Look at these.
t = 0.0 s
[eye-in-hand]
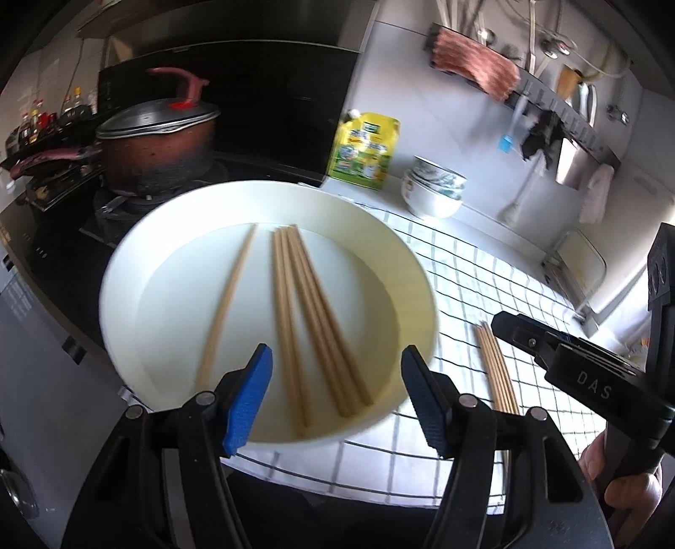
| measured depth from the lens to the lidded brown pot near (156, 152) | 0.230 meters |
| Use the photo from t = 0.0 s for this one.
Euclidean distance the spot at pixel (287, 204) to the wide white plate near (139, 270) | 0.199 meters |
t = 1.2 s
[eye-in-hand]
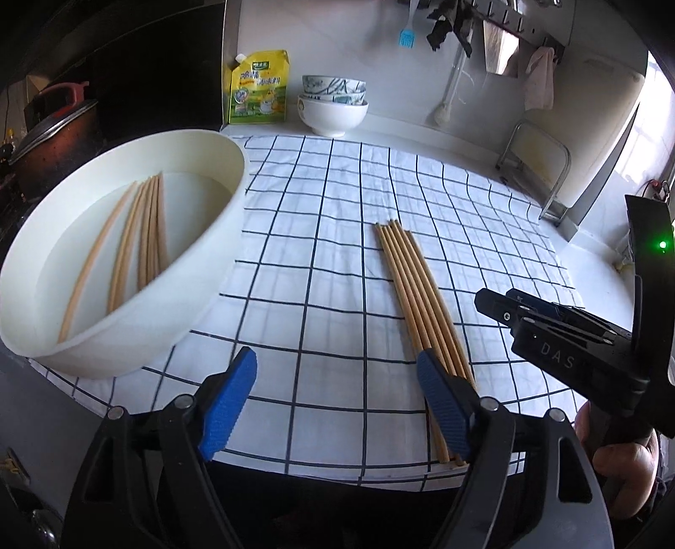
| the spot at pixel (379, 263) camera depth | 0.251 meters |
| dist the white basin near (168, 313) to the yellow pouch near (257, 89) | 0.537 meters |
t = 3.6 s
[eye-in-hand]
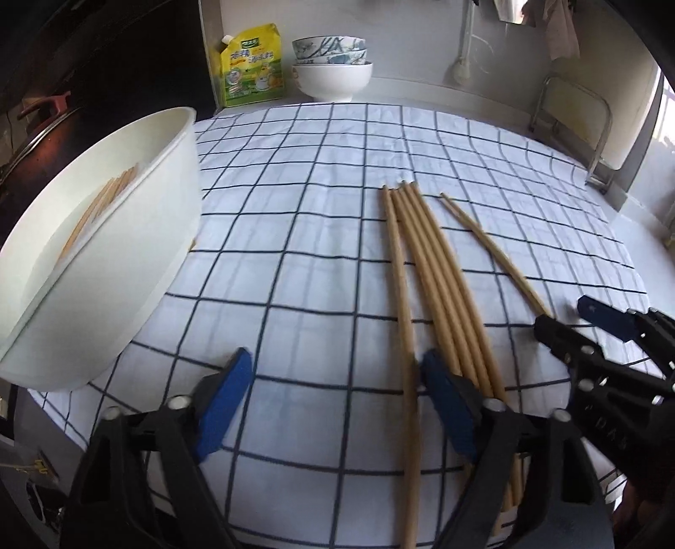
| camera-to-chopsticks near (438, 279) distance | 0.146 meters |
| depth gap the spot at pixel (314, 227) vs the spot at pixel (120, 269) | 0.086 meters |
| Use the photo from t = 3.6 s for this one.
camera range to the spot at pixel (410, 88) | 0.396 meters |
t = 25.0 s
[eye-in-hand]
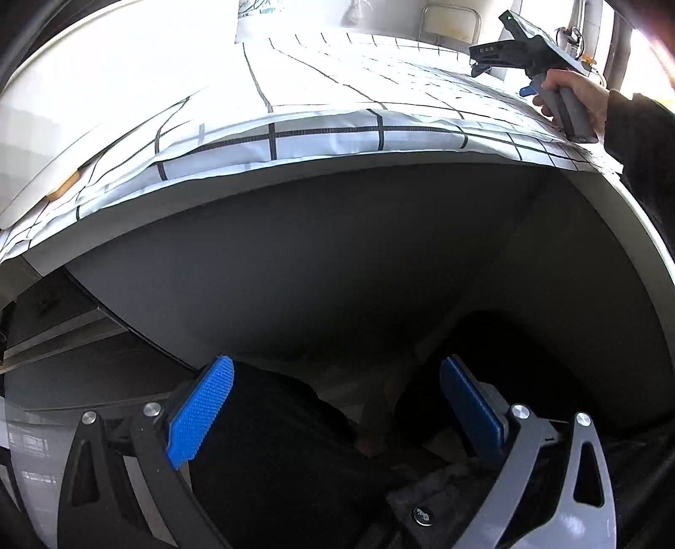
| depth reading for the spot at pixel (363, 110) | 0.106 meters |
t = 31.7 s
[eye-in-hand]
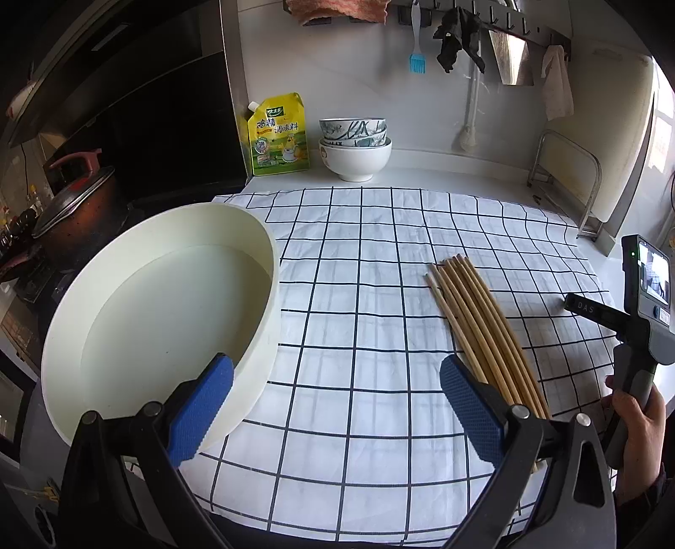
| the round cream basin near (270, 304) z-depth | 0.163 meters |
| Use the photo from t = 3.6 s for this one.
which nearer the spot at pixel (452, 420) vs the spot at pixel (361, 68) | the spot at pixel (452, 420) |
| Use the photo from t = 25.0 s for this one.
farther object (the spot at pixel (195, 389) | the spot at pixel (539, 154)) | the spot at pixel (539, 154) |
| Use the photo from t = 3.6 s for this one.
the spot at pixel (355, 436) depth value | 0.101 meters |
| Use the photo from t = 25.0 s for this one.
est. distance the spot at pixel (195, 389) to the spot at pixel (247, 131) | 0.098 meters |
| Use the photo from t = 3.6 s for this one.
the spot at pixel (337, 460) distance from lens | 0.095 meters |
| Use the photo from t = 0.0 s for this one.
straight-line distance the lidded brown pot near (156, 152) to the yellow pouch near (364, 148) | 0.444 meters |
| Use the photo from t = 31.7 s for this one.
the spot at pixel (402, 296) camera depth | 0.271 meters |
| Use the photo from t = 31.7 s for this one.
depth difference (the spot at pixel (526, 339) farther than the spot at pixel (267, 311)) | 0.060 meters |
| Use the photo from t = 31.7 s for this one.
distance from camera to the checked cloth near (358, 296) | 0.273 meters |
